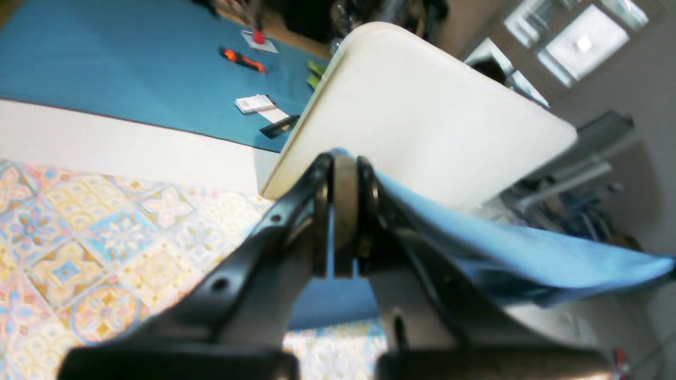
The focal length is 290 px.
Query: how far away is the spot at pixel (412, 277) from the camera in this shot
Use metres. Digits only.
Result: 0.069
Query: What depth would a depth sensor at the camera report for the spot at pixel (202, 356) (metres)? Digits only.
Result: 0.039
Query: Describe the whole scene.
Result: A black gripper reaches over a surface with a colourful tile pattern, with blue cloth around its fingers and a large white panel with rounded corners behind it. Further back is a blue-green surface with a few small items on it. The right side shows a blurry, tilted view of a room with bright lights.
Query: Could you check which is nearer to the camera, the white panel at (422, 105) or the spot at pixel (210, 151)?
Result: white panel at (422, 105)
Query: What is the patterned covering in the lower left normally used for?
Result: Covering and protecting a table
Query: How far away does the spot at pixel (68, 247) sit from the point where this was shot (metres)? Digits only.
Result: 0.464
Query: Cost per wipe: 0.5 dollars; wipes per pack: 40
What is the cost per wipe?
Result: The cost per wipe is 0.5 dollars.
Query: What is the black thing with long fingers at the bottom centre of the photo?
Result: It is the gripper that the camera is attached to.
